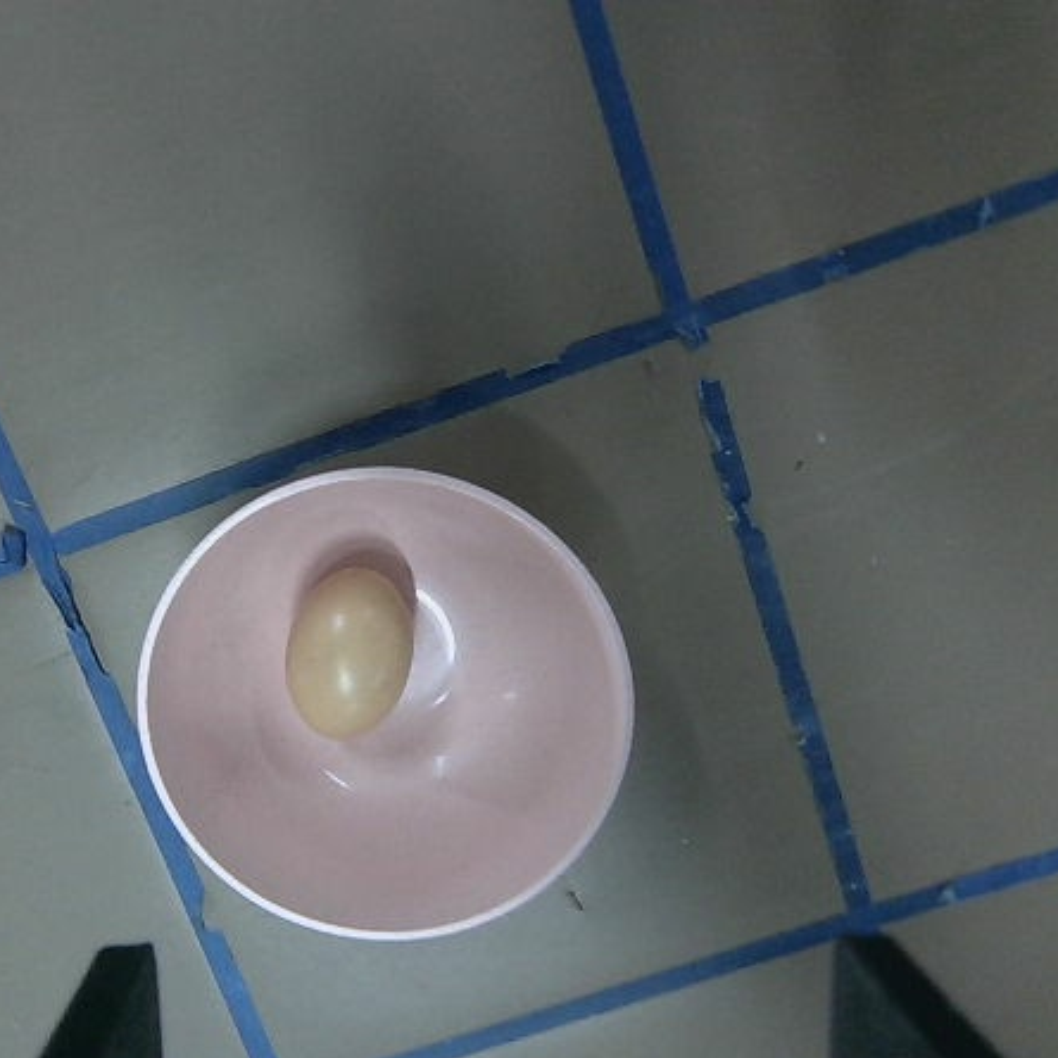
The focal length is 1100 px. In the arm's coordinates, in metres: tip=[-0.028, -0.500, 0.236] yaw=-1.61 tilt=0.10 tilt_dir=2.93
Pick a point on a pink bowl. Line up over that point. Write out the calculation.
Pink bowl: at (412, 830)
Spot straight below the gripper: (447, 597)
Error right in the image ~ -0.013 m
Error up in the image ~ -0.076 m
Image right, in the arm's axes = (cos(yaw), sin(yaw)) = (cos(-1.61), sin(-1.61)) = (-0.039, -0.999)
Image up, in the arm's axes = (-sin(yaw), cos(yaw)) = (0.999, -0.039)
Move = error right * image right + error up * image up = -0.013 * (-0.039, -0.999) + (-0.076) * (0.999, -0.039) = (-0.075, 0.016) m
Target = tip + move = (-0.028, -0.500) + (-0.075, 0.016) = (-0.103, -0.484) m
Length of the move = sqrt((-0.075)**2 + 0.016**2) = 0.077 m
Lined up already (within 0.02 m)? 0.077 >= 0.02, so no
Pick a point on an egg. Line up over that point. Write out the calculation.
Egg: at (355, 628)
Spot straight below the gripper: (447, 597)
Error right in the image ~ -0.032 m
Error up in the image ~ -0.004 m
Image right, in the arm's axes = (cos(yaw), sin(yaw)) = (cos(-1.61), sin(-1.61)) = (-0.039, -0.999)
Image up, in the arm's axes = (-sin(yaw), cos(yaw)) = (0.999, -0.039)
Move = error right * image right + error up * image up = -0.032 * (-0.039, -0.999) + (-0.004) * (0.999, -0.039) = (-0.003, 0.032) m
Target = tip + move = (-0.028, -0.500) + (-0.003, 0.032) = (-0.031, -0.468) m
Length of the move = sqrt((-0.003)**2 + 0.032**2) = 0.032 m
Lined up already (within 0.02 m)? 0.032 >= 0.02, so no
